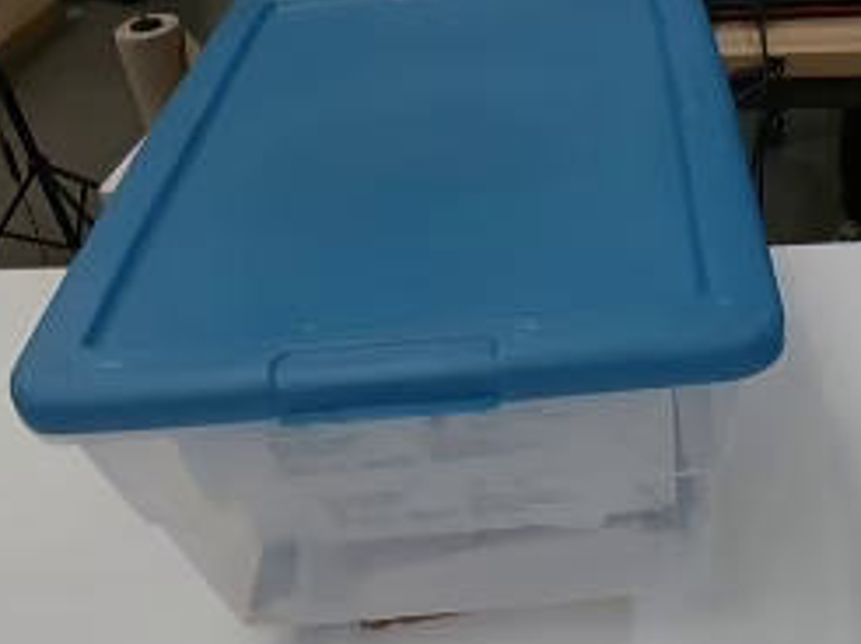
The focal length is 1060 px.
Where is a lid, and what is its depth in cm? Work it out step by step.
Location: (439, 180)
Opposite edges: (99, 221), (744, 167)
Size in the image = √((744 − 99)² + (221 − 167)²) = 647 px
True size ≈ 29.3 cm
Distance from the camera = focal length × true size ÷ size in the image = 1060 × 29.3 ÷ 647 = 48.0 cm
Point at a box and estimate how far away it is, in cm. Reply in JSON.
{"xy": [456, 495], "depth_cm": 47.6}
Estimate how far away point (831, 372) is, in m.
0.68
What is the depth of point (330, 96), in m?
0.59
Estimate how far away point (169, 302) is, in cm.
45.4
